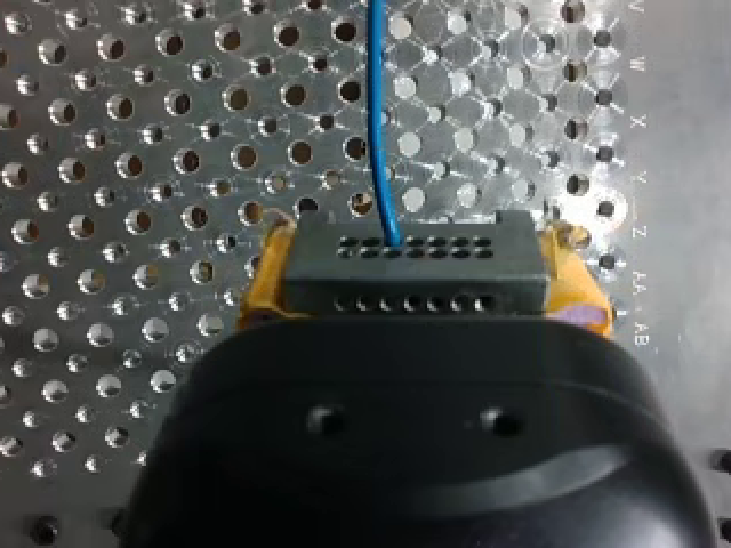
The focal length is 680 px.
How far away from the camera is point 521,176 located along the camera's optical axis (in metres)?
0.25

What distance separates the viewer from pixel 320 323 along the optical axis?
0.09 m

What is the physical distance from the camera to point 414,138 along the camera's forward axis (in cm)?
24.7

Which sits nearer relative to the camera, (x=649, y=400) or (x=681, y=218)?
(x=649, y=400)

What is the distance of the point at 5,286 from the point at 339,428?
0.724 ft

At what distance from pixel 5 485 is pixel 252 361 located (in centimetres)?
23.4

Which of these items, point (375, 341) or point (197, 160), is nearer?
point (375, 341)

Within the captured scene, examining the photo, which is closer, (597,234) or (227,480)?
(227,480)

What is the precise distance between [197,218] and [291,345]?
0.586ft

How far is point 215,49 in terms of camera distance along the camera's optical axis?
0.24 metres

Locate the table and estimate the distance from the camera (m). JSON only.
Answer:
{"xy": [83, 172], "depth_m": 0.248}

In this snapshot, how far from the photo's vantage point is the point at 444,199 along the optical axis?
0.821 feet

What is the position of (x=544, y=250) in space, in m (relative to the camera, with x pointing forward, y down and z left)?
(0.125, -0.004, -0.033)

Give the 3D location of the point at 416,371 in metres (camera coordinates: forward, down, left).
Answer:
(0.079, 0.011, -0.006)

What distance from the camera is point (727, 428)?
267mm

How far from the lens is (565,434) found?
70 millimetres

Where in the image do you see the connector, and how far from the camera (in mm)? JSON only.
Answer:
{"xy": [414, 272], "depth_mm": 112}

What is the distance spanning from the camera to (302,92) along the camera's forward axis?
24.4 cm
